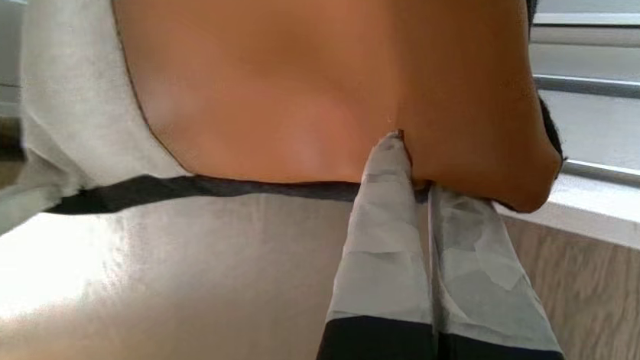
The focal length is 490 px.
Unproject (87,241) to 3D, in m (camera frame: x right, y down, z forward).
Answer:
(-0.322, 0.086, 0.727)

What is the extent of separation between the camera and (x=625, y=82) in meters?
0.204

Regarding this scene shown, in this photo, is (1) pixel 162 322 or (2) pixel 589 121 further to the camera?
(1) pixel 162 322

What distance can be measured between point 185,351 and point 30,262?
0.455 m

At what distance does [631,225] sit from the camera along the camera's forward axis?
206 mm

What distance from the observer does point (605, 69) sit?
0.210m

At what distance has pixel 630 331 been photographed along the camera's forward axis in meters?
0.261

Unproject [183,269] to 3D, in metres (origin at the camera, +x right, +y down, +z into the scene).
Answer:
(-0.150, 0.100, 0.568)

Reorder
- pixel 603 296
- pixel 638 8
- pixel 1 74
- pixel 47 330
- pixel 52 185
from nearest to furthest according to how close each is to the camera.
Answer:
pixel 638 8
pixel 603 296
pixel 52 185
pixel 1 74
pixel 47 330

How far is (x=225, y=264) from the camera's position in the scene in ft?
1.692

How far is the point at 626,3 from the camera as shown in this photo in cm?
19.6

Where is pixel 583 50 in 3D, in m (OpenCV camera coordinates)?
(0.122, -0.060, 0.216)

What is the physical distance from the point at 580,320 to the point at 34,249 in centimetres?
85.8

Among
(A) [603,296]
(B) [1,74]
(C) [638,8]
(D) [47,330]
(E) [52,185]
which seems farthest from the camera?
(D) [47,330]

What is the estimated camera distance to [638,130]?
0.661ft

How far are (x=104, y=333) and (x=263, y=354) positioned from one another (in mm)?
326

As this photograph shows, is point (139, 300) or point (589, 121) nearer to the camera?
point (589, 121)

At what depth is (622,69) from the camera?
0.205 meters

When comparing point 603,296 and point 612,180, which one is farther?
point 603,296

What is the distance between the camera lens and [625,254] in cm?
26.1

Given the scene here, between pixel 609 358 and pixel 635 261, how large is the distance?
0.059 metres

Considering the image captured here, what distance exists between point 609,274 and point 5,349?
1.053m
